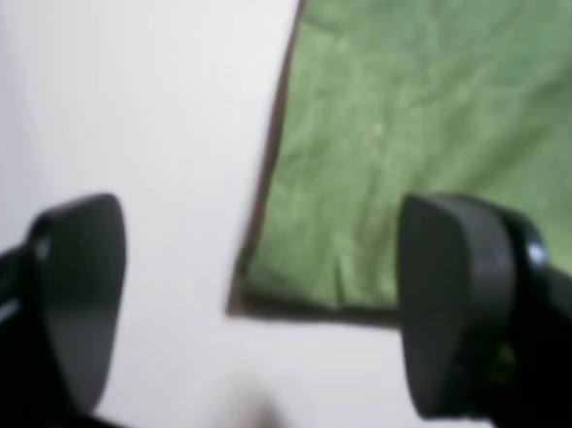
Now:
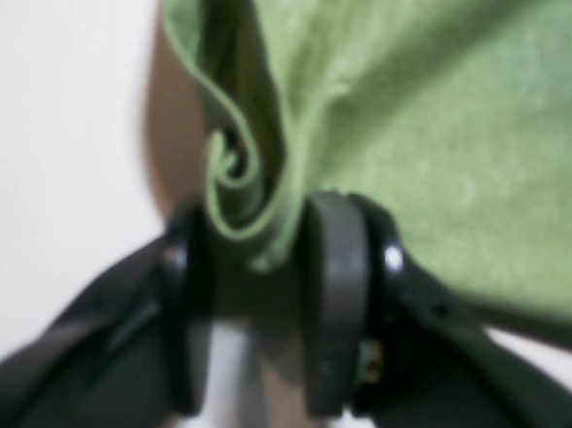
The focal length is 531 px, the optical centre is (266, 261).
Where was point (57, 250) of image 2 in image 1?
[158, 237]
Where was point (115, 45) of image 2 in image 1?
[205, 113]
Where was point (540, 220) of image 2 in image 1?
hidden
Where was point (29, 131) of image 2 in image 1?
[147, 162]
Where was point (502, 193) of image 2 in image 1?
hidden
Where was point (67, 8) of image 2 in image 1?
[177, 89]
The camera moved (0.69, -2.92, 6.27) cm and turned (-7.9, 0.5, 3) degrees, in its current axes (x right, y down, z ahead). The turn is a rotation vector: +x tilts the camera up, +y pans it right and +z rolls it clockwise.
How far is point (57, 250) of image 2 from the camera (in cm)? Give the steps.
Same point in image 1: (158, 237)
Lens distortion: small
Without the rotation = (158, 237) rotated by (7.9, -0.5, -3) degrees = (148, 169)
Disparity in x = 148 - 57 = 91 px
Pixels from centre = 148 - 266 = -118 px
Depth = (focal length * move right - pixels from centre * move ahead) / disparity = (531 * 0.69 - (-118) * 6.27) / 91 = (366.39 - (-739.86)) / 91 = 1106.25 / 91 = 12.2 cm
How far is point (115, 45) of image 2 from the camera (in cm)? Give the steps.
Same point in image 1: (205, 113)
Lens distortion: small
Without the rotation = (205, 113) rotated by (7.9, -0.5, -3) degrees = (187, 34)
Disparity in x = 187 - 115 = 72 px
Pixels from centre = 187 - 266 = -79 px
Depth = (focal length * move right - pixels from centre * move ahead) / disparity = (531 * 0.69 - (-79) * 6.27) / 72 = (366.39 - (-495.33)) / 72 = 861.72 / 72 = 12.0 cm
